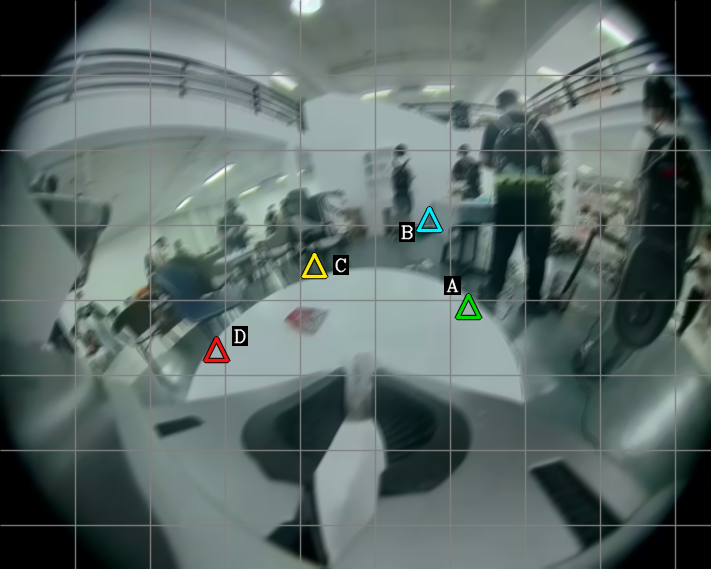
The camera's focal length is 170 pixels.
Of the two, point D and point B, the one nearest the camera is point D.
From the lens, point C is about 265 cm away.
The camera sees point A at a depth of 29 cm.
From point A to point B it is 189 cm.
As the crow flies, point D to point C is 246 cm.
